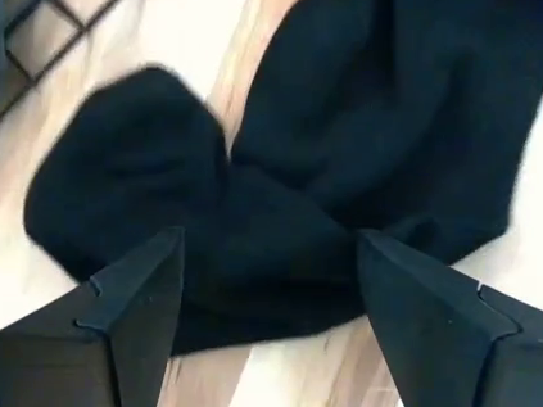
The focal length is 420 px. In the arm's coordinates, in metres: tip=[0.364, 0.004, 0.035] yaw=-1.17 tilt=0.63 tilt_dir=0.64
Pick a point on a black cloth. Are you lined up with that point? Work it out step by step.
Black cloth: at (415, 50)
Going straight down, the gripper lands at: (274, 258)
Gap right in the image: about 0.045 m
Gap up in the image: about 0.060 m
Image right, in the arm's axes = (cos(yaw), sin(yaw)) = (cos(-1.17), sin(-1.17)) = (0.390, -0.921)
Image up, in the arm's axes = (-sin(yaw), cos(yaw)) = (0.921, 0.390)
Move = gap right * image right + gap up * image up = 0.045 * (0.390, -0.921) + 0.060 * (0.921, 0.390) = (0.073, -0.018) m
Goal = tip + move = (0.364, 0.004) + (0.073, -0.018) = (0.437, -0.014) m
Length of the move = sqrt(0.073^2 + (-0.018)^2) = 0.075 m
Lined up (within 0.02 m)? 0.075 >= 0.02, so no
